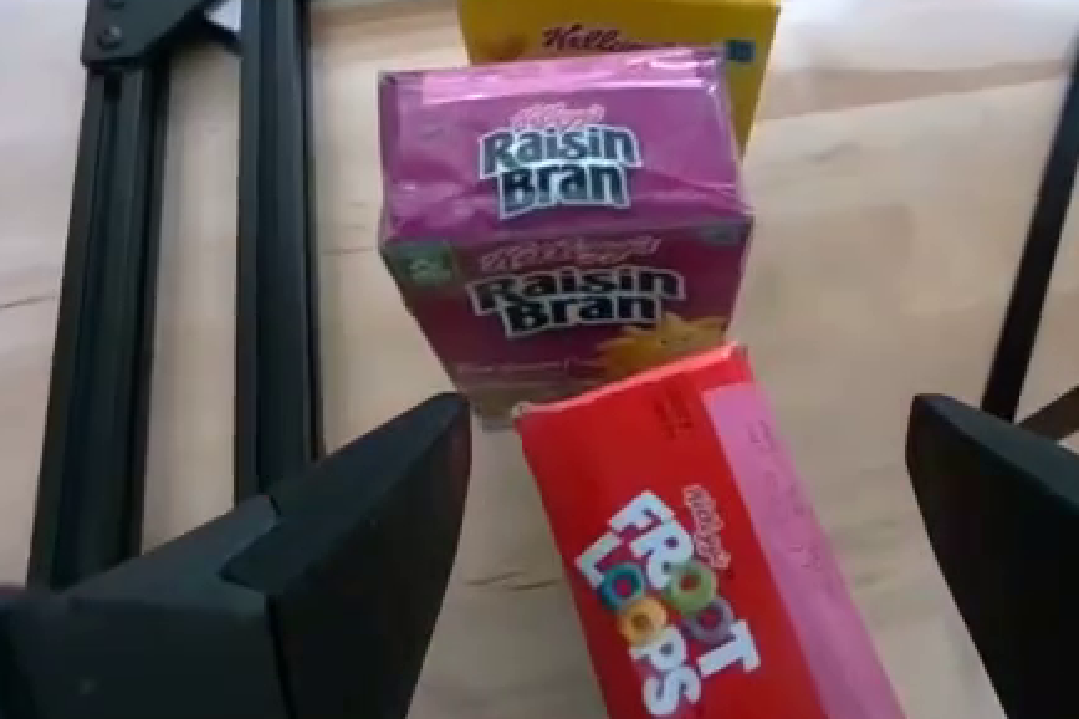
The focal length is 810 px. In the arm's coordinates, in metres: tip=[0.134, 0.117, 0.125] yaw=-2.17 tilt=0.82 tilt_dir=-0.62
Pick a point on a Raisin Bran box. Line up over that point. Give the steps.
Raisin Bran box: at (563, 232)
Spot straight below the gripper: (690, 469)
Offset right in the image ≈ -0.022 m
Offset up in the image ≈ 0.047 m
Image right, in the arm's axes = (cos(yaw), sin(yaw)) = (cos(-2.17), sin(-2.17)) = (-0.564, -0.826)
Image up, in the arm's axes = (-sin(yaw), cos(yaw)) = (0.826, -0.564)
Move = offset right × image right + offset up × image up = -0.022 × (-0.564, -0.826) + 0.047 × (0.826, -0.564) = (0.051, -0.008) m
New position = tip + move = (0.134, 0.117) + (0.051, -0.008) = (0.185, 0.109) m
Distance to move = √(0.051² + (-0.008)²) = 0.052 m
Already lined up (within 0.02 m)? 0.052 ≥ 0.02, so no
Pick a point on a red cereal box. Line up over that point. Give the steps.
Red cereal box: at (724, 625)
Spot straight below the gripper: (690, 469)
Offset right in the image ≈ 0.004 m
Offset up in the image ≈ -0.022 m
Image right, in the arm's axes = (cos(yaw), sin(yaw)) = (cos(-2.17), sin(-2.17)) = (-0.564, -0.826)
Image up, in the arm's axes = (-sin(yaw), cos(yaw)) = (0.826, -0.564)
Move = offset right × image right + offset up × image up = 0.004 × (-0.564, -0.826) + (-0.022) × (0.826, -0.564) = (-0.020, 0.009) m
New position = tip + move = (0.134, 0.117) + (-0.020, 0.009) = (0.114, 0.126) m
Distance to move = √((-0.020)² + 0.009²) = 0.022 m
Already lined up (within 0.02 m)? 0.022 ≥ 0.02, so no
